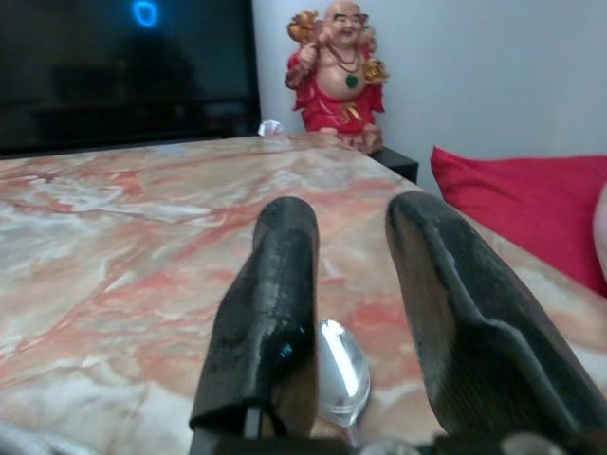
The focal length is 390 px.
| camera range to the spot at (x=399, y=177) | 53.6 cm |
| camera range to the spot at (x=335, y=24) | 113.9 cm |
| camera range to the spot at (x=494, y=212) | 74.3 cm |
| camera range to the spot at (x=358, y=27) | 117.6 cm |
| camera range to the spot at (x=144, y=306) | 27.7 cm |
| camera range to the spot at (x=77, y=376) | 22.0 cm |
